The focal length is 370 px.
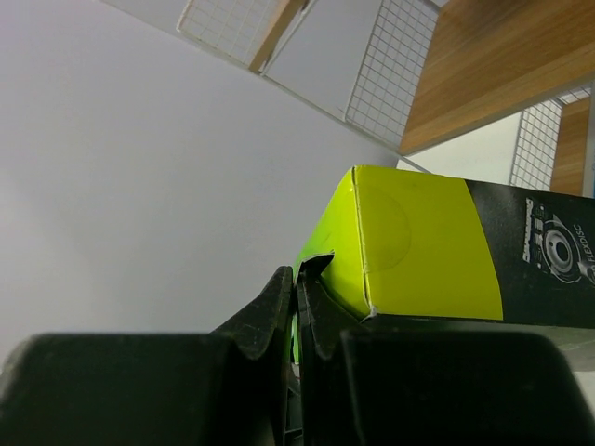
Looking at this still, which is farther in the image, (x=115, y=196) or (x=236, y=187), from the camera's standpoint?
(x=236, y=187)

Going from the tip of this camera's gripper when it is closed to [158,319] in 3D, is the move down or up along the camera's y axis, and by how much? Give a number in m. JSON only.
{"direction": "down", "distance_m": 0.168}

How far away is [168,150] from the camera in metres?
0.703

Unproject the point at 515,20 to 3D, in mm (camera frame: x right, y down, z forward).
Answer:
(175, -160, 287)

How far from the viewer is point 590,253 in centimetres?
11.2

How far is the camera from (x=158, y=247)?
0.698 m

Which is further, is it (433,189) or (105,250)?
(105,250)

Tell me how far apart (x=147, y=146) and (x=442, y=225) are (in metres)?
0.680

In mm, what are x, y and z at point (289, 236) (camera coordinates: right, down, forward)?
(-13, 32, 797)

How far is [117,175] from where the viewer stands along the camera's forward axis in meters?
0.670

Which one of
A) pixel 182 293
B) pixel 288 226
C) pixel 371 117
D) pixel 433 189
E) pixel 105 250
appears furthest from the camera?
pixel 288 226

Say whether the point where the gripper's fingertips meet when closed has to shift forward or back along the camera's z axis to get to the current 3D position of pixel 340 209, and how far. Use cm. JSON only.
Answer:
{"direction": "back", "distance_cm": 2.6}

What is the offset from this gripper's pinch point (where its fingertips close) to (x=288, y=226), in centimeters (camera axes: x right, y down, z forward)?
(-1.2, -0.9, 64.6)

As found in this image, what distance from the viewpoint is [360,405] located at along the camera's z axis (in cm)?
2.9

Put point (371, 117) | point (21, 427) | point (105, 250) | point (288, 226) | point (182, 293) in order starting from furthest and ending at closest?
point (288, 226)
point (182, 293)
point (105, 250)
point (371, 117)
point (21, 427)

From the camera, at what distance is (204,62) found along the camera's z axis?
2.379 feet

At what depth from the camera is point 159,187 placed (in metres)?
0.697

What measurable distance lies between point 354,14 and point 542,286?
52.5 centimetres

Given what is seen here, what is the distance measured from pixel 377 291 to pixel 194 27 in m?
0.303

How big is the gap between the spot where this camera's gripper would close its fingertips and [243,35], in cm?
24.0

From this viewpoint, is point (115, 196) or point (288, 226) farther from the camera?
point (288, 226)

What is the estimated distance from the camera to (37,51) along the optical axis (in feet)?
2.044

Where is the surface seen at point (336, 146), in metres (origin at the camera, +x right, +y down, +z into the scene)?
(0.092, -0.172, 0.833)

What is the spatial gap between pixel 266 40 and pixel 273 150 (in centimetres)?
50.2

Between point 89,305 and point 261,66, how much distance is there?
564mm

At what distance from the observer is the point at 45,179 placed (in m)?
0.629

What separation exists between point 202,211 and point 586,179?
0.603 metres
